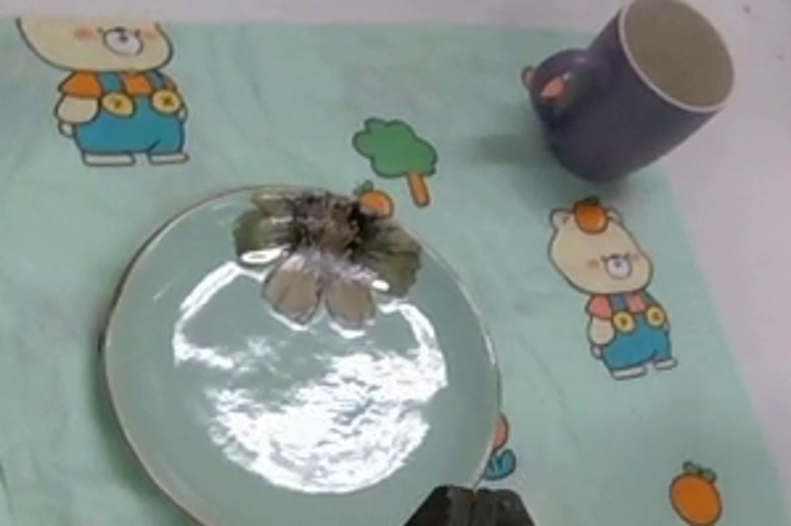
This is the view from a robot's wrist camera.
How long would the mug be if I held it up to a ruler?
11.9 centimeters
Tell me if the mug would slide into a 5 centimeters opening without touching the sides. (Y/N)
N
